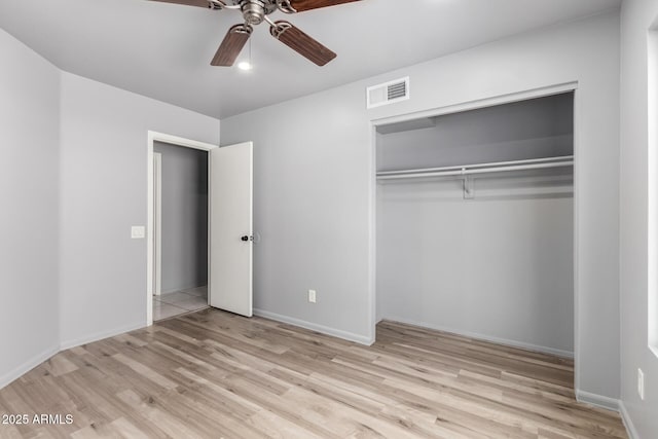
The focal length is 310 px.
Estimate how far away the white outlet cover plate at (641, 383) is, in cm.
154.9
